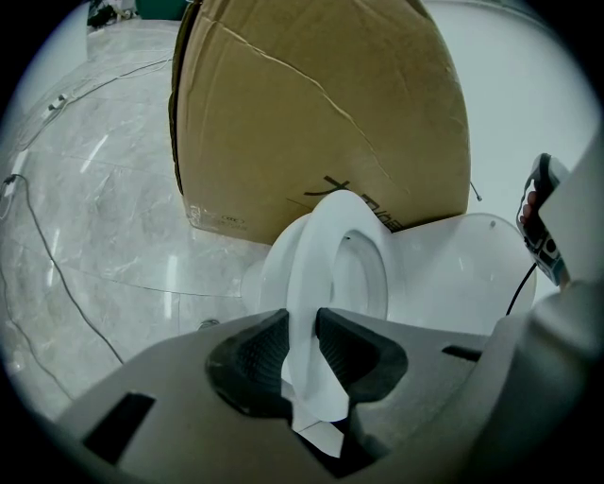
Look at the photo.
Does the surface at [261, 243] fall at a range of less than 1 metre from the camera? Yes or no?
Yes
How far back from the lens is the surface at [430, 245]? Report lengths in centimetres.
~32.4 centimetres
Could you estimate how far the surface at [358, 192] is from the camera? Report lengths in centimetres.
~25.3 centimetres
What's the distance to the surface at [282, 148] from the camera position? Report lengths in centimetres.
~16.7 centimetres
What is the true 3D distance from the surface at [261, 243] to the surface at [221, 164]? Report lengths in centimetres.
~41.5 centimetres
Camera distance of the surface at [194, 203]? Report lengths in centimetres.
~29.2 centimetres
